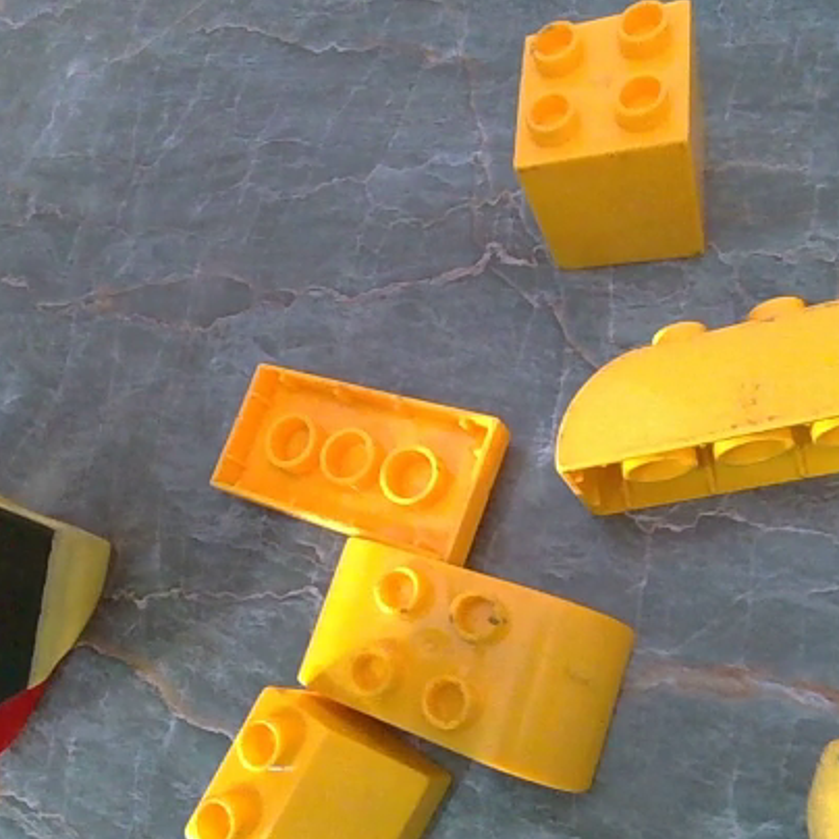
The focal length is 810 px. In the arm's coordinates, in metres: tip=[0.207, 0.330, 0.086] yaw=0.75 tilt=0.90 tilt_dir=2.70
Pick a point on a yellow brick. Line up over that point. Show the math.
Yellow brick: pixel (611, 129)
Going straight down, the gripper lands at: (537, 780)
Offset right in the picture ≈ 0.028 m
Offset up in the picture ≈ 0.109 m
Picture right, in the arm's axes = (cos(yaw), sin(yaw)) = (cos(0.75), sin(0.75)) = (0.732, 0.682)
Picture up, in the arm's axes = (-sin(yaw), cos(yaw)) = (-0.682, 0.732)
Move = offset right × picture right + offset up × picture up = 0.028 × (0.732, 0.682) + 0.109 × (-0.682, 0.732) = (-0.054, 0.099) m
Goal = tip + move = (0.207, 0.330) + (-0.054, 0.099) = (0.153, 0.429) m
Length of the move = √((-0.054)² + 0.099²) = 0.113 m
Lined up to begin with (within 0.02 m)? 0.113 ≥ 0.02, so no
